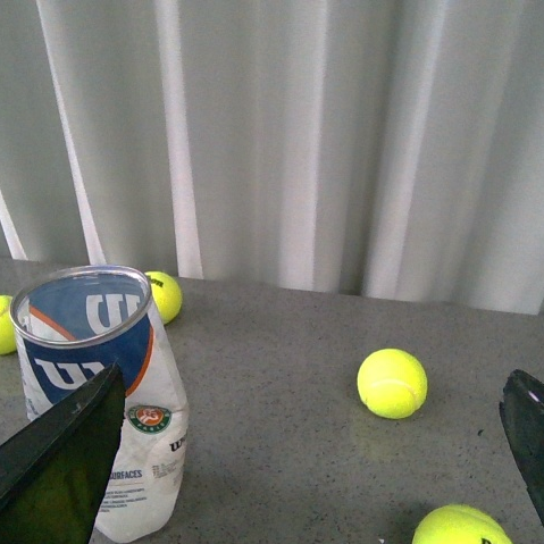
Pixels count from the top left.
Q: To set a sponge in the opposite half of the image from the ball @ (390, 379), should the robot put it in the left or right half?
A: left
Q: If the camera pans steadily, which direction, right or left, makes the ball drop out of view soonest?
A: left
